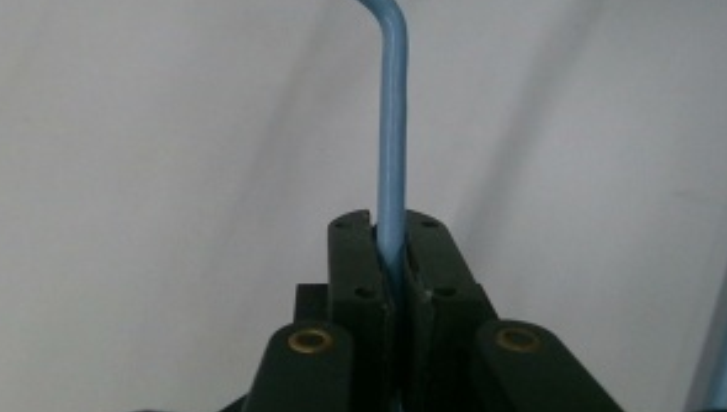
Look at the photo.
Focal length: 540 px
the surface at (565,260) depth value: 13.7 centimetres
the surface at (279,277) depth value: 15.3 centimetres
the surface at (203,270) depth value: 15.9 centimetres
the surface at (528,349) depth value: 7.0 centimetres
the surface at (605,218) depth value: 13.8 centimetres
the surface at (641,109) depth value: 14.3 centimetres
